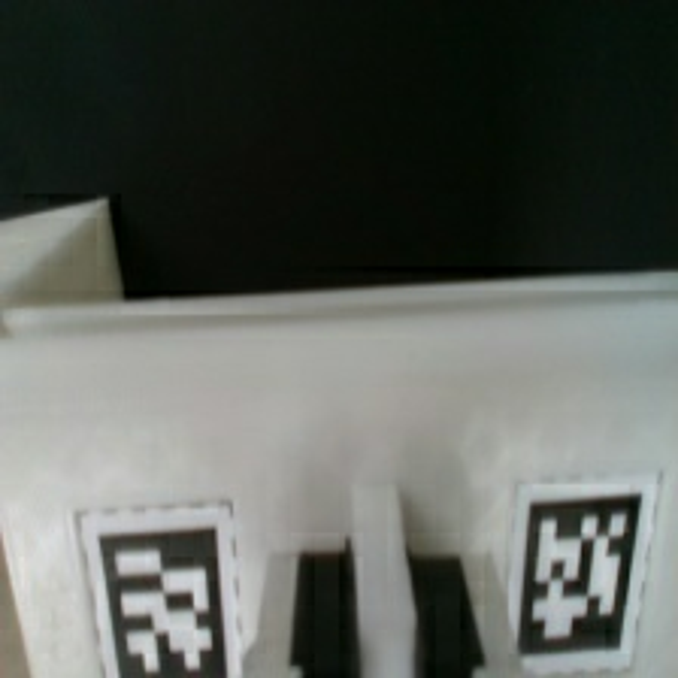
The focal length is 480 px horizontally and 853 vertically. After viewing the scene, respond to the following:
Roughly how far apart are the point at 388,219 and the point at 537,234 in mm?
43

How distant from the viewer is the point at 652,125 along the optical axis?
0.135m

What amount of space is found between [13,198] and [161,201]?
39mm

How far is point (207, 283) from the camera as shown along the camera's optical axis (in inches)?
5.37

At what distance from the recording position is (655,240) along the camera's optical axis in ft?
0.463

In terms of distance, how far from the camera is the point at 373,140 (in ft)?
0.431

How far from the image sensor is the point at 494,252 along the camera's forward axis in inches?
5.48

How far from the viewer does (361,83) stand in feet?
0.422

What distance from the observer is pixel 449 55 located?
0.129 meters

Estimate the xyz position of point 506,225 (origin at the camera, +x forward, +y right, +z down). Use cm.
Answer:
(13.8, 4.7, -1.8)

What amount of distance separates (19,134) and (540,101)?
14.0 cm

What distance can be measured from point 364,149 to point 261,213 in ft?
0.100

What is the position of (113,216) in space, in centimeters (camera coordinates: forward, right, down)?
(13.2, -6.3, -1.8)

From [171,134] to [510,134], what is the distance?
9.3 centimetres

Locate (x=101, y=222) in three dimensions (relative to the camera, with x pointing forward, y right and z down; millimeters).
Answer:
(128, -64, -17)

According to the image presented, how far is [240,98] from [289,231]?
0.93 inches

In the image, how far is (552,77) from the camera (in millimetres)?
131

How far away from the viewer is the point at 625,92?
13.3 cm
